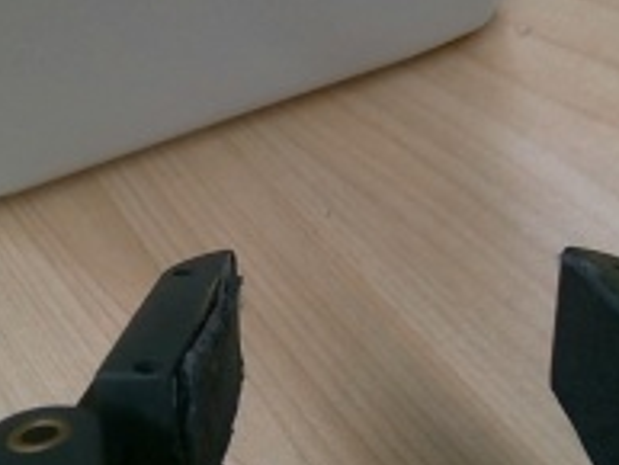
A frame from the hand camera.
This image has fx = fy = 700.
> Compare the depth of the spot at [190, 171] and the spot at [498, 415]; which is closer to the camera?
The spot at [498, 415]
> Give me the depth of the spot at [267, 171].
17.0 cm
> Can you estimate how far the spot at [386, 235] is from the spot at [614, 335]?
7.8 cm
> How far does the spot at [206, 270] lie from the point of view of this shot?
9.7 cm
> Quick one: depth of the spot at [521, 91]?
16.5 cm
